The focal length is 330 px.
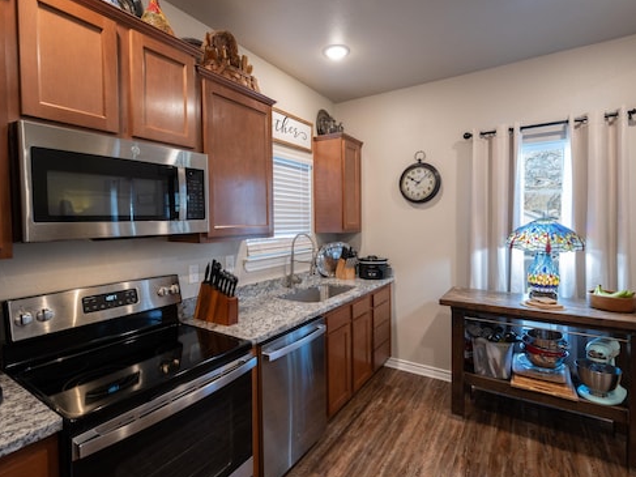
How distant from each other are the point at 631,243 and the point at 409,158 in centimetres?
180

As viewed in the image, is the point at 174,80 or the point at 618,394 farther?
the point at 618,394

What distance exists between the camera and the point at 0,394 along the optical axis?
1017mm

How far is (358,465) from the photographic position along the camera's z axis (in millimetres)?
2078

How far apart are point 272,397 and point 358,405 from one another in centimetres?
123

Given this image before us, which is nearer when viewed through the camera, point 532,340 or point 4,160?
point 4,160

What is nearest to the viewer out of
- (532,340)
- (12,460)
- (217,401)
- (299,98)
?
(12,460)

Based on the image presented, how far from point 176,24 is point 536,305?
117 inches

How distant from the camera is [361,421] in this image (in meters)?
2.53

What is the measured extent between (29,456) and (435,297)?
118 inches

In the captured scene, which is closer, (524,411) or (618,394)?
(618,394)

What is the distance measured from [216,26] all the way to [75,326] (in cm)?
200

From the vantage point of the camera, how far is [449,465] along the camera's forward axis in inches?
82.4

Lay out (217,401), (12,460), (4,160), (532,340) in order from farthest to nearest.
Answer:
(532,340) > (217,401) > (4,160) > (12,460)

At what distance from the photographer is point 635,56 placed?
240cm

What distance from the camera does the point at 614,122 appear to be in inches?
96.0

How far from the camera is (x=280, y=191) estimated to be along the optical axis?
284 cm

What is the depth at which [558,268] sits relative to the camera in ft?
8.37

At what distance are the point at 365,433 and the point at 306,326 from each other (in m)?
1.00

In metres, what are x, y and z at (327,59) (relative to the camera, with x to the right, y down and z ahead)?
(0.07, -1.45, 2.64)

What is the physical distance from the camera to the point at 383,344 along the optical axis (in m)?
3.29

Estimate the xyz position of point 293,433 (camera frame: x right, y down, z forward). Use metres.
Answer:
(-0.15, 1.12, 1.94)

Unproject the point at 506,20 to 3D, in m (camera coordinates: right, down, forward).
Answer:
(1.23, -1.44, 2.17)
